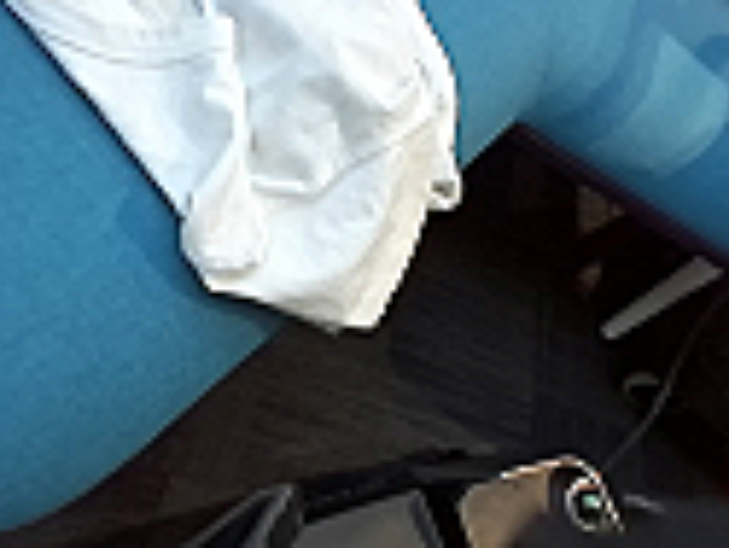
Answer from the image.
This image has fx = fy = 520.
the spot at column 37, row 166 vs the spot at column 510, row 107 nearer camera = spot at column 37, row 166
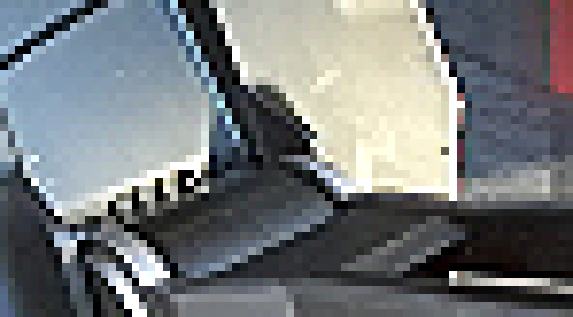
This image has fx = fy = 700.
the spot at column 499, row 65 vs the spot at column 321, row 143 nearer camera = spot at column 321, row 143
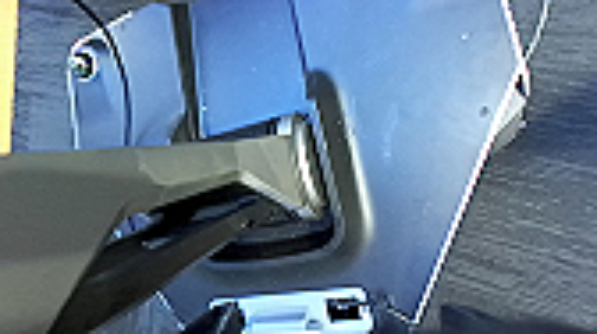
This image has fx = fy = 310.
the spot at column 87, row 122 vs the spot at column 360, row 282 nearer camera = spot at column 360, row 282
